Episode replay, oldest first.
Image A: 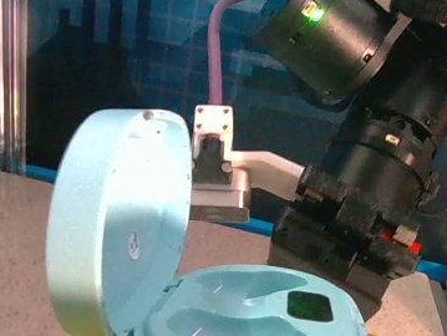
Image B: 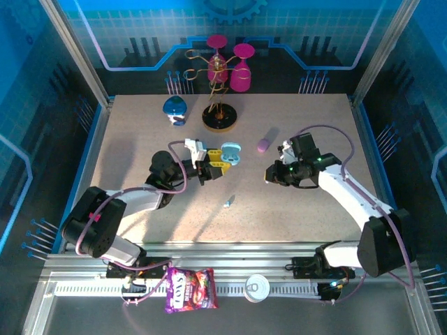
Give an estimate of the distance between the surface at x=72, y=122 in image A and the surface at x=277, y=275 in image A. ~736 millimetres
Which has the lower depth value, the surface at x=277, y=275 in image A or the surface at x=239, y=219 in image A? The surface at x=277, y=275 in image A is closer.
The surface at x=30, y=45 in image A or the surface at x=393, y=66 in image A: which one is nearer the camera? The nearer one is the surface at x=393, y=66 in image A.
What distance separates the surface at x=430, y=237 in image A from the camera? The depth is 696 millimetres.
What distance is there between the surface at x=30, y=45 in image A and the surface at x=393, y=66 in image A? Approximately 655 millimetres.
